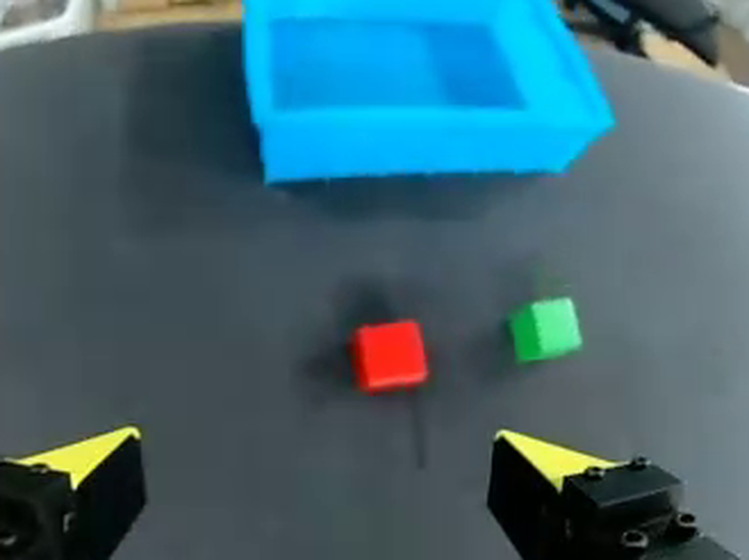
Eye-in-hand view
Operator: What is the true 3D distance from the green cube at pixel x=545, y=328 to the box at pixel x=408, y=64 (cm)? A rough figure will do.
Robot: That's roughly 22 cm.
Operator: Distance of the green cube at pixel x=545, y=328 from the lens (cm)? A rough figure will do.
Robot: About 25 cm from the camera.
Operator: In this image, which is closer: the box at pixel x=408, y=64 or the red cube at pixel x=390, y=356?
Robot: The red cube is the nearer one.
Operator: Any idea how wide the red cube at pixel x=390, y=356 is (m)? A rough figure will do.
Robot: roughly 0.04 m
